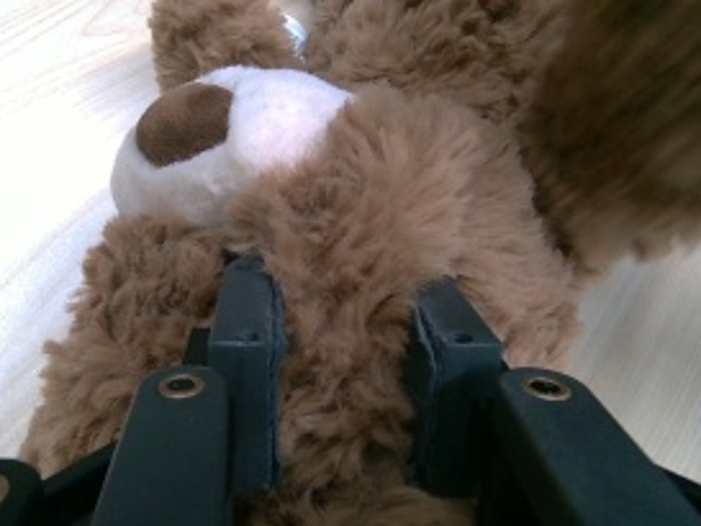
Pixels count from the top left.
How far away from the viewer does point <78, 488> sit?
64 mm
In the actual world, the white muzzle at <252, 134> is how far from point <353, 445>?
63 mm
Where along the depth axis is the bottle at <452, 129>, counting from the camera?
not in the image
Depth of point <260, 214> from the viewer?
106 mm
